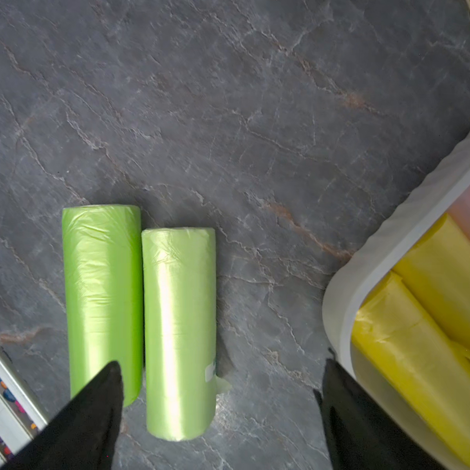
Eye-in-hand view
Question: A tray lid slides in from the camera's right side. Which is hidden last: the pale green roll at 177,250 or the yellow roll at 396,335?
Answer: The pale green roll.

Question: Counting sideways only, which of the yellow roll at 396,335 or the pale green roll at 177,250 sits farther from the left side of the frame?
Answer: The yellow roll.

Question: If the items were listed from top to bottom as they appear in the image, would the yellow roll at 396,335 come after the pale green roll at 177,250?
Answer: Yes.

